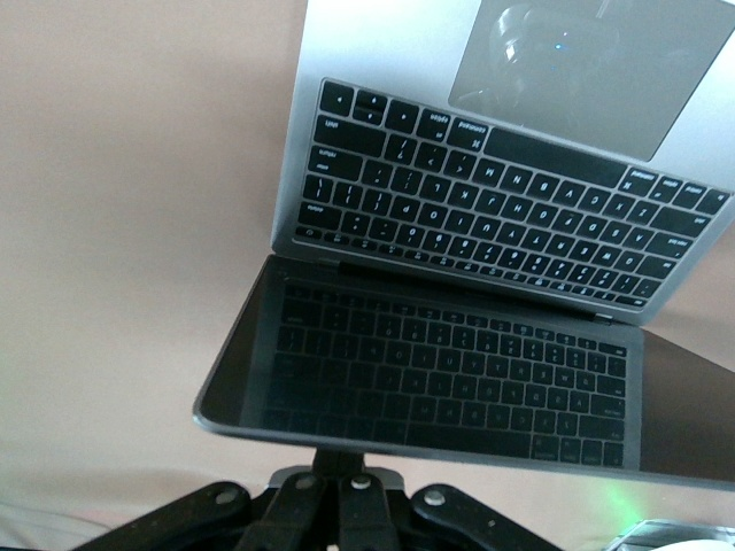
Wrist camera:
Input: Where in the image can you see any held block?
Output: I'd need a view that shows the held block, and this one doesn't.
Input: Tell me whether point 21,264 is closer to the camera than point 611,21. Yes or no?
Output: no
Input: Along the viewing direction, how far away is the keyboard located at 494,201? Reply in plain English.
Output: The z-distance from the camera to the keyboard located at 494,201 is 0.286 m.
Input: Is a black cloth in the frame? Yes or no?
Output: no
Input: Range to point 659,393? Reply in plain English.
Output: Measured from the camera, point 659,393 is 0.275 m away.
